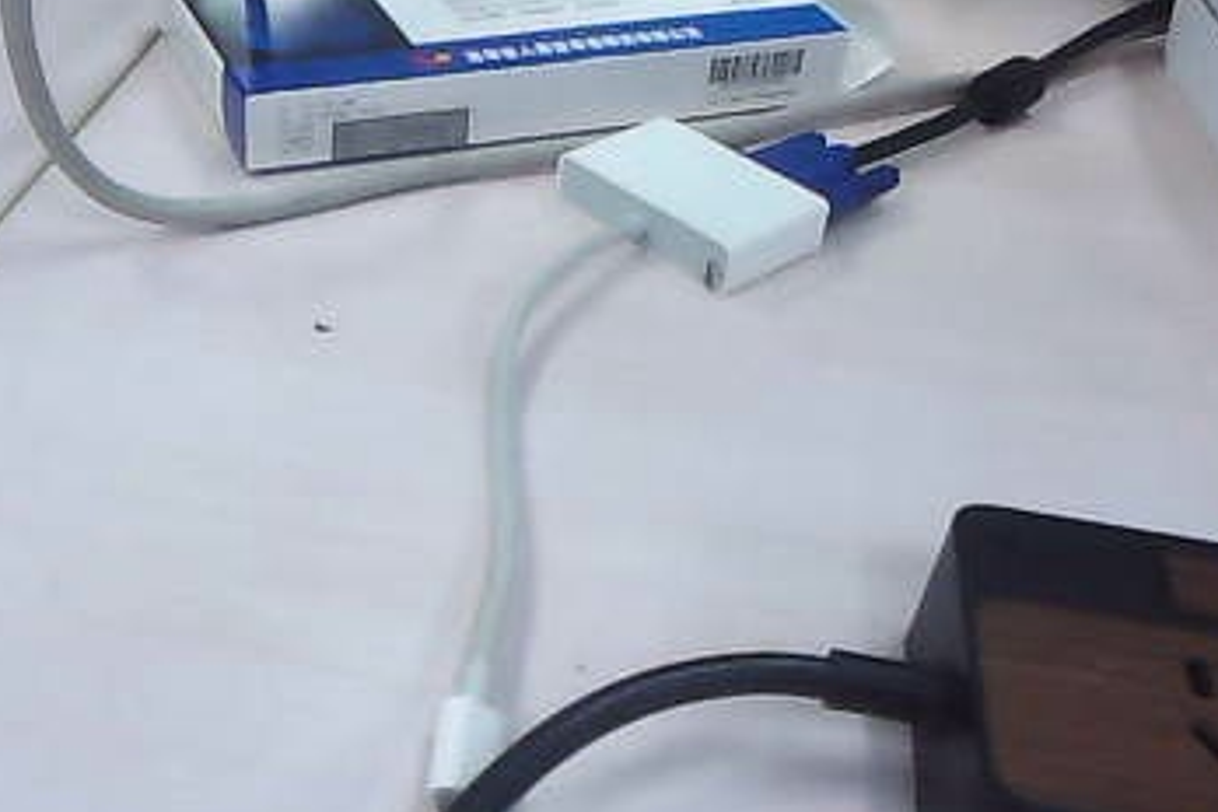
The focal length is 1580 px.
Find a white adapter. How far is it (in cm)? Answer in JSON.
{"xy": [659, 183], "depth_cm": 40.7}
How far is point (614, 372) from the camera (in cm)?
36.4
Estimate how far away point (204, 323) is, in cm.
36.9
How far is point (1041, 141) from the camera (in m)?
0.47
